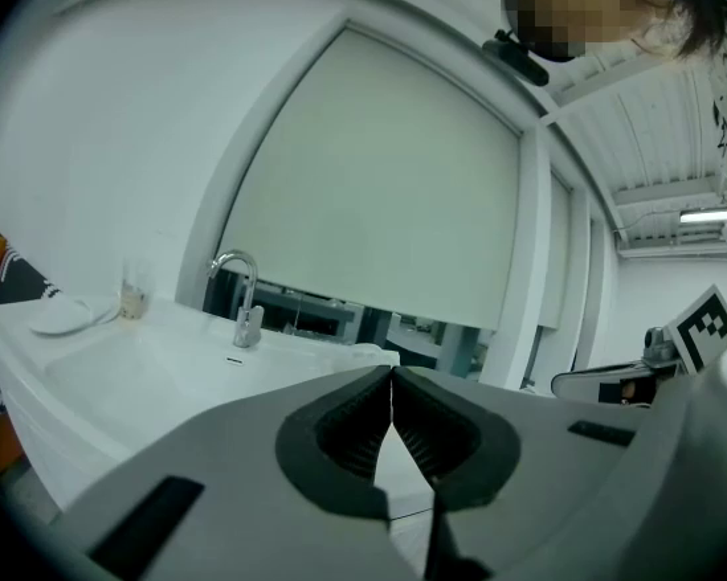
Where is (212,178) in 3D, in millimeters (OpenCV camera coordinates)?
(-494, -342, 508)

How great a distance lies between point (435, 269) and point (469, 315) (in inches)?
14.15

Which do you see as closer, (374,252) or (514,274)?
(374,252)

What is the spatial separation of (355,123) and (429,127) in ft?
1.393

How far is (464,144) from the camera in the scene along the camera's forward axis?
2.958ft

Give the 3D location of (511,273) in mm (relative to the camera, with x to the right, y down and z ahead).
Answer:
(951, -94, 1074)

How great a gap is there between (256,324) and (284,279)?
30.3cm

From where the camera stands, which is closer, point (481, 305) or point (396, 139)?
point (396, 139)

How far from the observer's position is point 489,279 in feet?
3.412

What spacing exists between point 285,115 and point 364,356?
1011mm

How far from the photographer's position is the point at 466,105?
87.9 cm

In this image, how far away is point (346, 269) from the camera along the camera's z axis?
821mm

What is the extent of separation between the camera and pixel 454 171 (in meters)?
0.902

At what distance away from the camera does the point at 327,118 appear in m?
0.710

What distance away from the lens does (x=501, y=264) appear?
3.470ft

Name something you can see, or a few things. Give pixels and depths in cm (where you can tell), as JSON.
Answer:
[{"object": "pale roller blind", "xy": [375, 185], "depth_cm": 80.6}, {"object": "chrome faucet", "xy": [245, 326], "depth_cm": 49.3}, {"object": "drinking glass", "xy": [133, 294]}, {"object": "shallow white dish", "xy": [62, 318]}]

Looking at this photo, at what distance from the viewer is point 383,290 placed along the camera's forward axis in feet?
2.861

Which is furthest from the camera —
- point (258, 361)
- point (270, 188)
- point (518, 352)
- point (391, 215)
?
point (518, 352)
